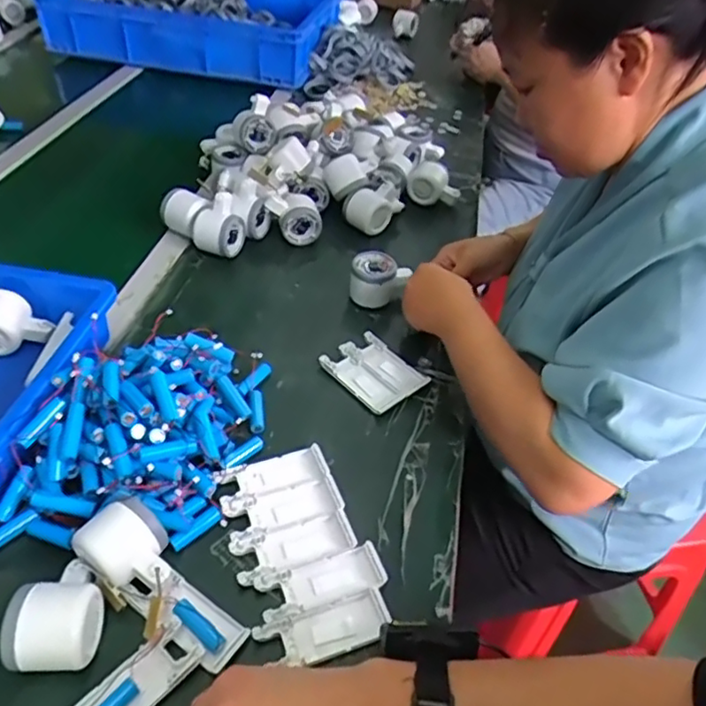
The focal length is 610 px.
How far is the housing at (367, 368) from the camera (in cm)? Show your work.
Edges: (318, 359), (430, 381)
Actual size ~ 12.9 cm
Size in the image = sqrt((430 - 318)**2 + (381 - 359)**2) = 114 px
Distance from the camera = focal length * actual size / size in the image = 610 * 12.9 / 114 = 69.0 cm
